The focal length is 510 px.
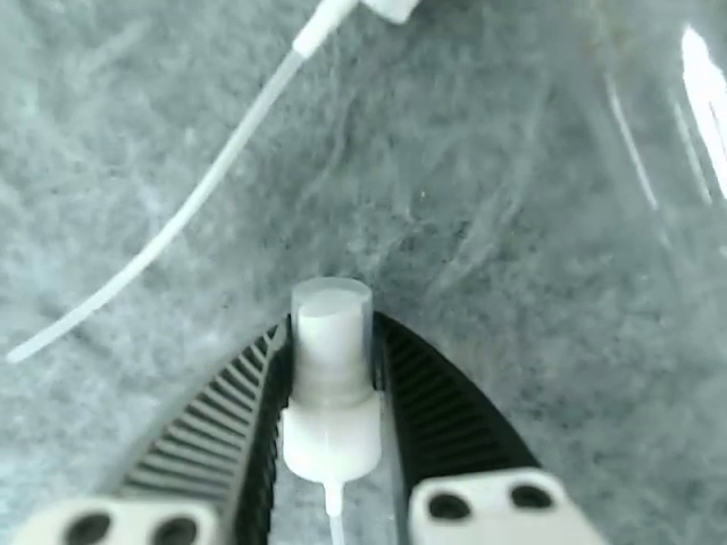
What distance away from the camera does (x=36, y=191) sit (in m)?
0.123

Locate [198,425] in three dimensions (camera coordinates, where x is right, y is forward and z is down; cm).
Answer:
(-2.9, 9.2, 2.7)

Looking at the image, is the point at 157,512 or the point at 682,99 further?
the point at 682,99

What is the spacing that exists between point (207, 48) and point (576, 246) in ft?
0.315

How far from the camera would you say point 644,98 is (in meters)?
0.113

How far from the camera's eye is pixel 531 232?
0.121 meters

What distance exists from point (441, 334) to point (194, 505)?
7.2cm

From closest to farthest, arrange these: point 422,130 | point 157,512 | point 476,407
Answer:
point 157,512 < point 476,407 < point 422,130

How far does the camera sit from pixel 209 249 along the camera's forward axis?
12.5 centimetres

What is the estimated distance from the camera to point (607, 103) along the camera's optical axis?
0.374 ft

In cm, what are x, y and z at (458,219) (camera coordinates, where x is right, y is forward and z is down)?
(2.3, 12.1, -1.3)

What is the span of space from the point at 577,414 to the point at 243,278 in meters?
0.092

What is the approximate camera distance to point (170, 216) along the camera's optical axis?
0.404 ft

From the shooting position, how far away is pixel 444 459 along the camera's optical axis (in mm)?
85

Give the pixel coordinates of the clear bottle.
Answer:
(670, 102)

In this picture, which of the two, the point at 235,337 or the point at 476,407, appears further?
the point at 235,337

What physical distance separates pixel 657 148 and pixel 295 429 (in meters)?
0.106

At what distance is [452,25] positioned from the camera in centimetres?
11.1
